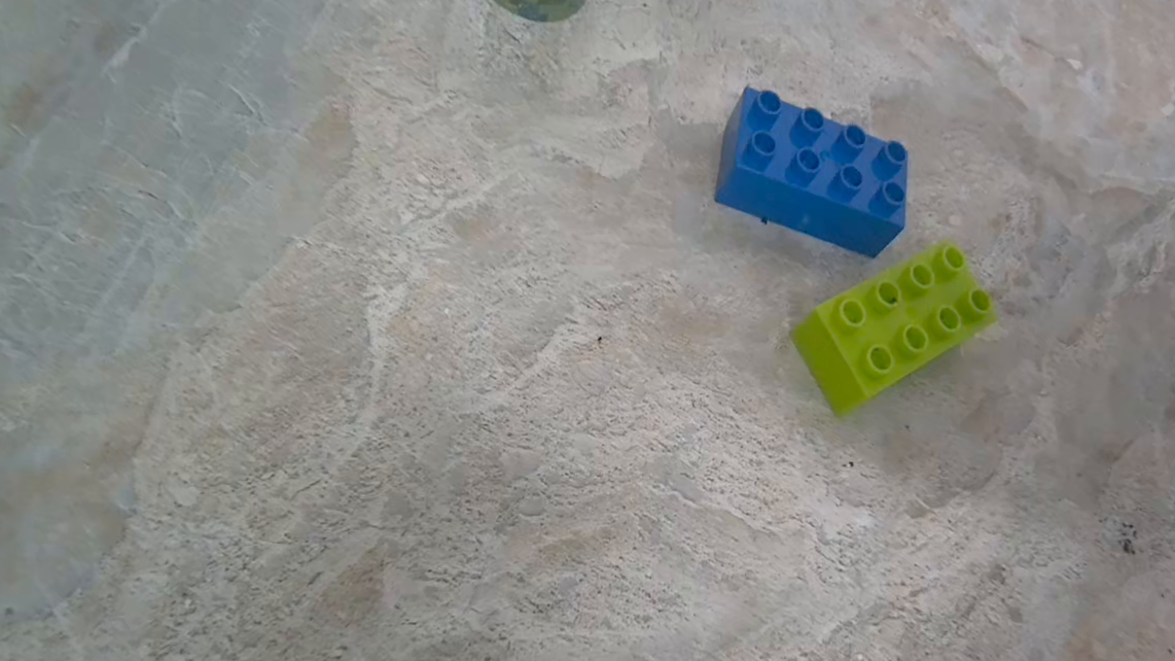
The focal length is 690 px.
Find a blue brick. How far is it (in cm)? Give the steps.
Pixel: (806, 172)
Edge pixels: (723, 138), (905, 208)
Apparent size = sqrt((905 - 723)**2 + (208 - 138)**2) = 195 px
Physical size ~ 6.4 cm
Distance from the camera = focal length * physical size / apparent size = 690 * 6.4 / 195 = 22.6 cm
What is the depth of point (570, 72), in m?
0.234
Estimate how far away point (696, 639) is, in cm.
19.1
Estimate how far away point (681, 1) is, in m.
0.257
